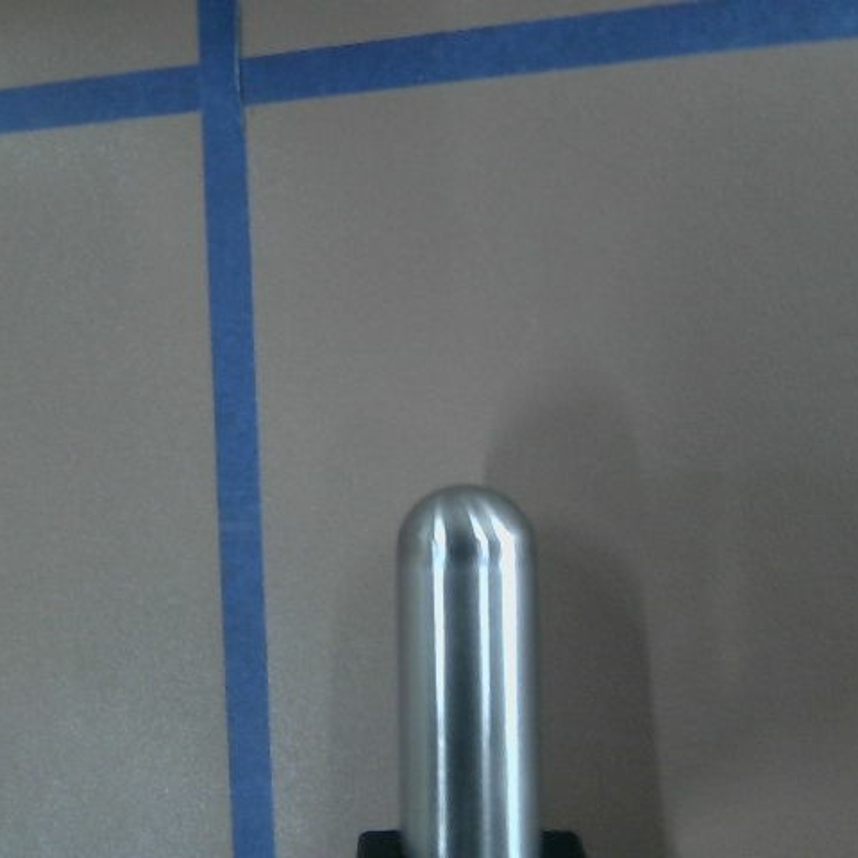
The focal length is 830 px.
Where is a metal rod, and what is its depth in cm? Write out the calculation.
Position in the image: (469, 737)
Opposite edges: (401, 673), (533, 671)
Apparent span = sqrt((533 - 401)^2 + (673 - 671)^2) = 132 px
Actual span ≈ 2.4 cm
Distance from the camera = focal length * actual span / apparent span = 830 * 2.4 / 132 = 15.1 cm
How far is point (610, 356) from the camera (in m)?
0.159
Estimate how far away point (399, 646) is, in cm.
15.9
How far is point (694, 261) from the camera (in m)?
0.155
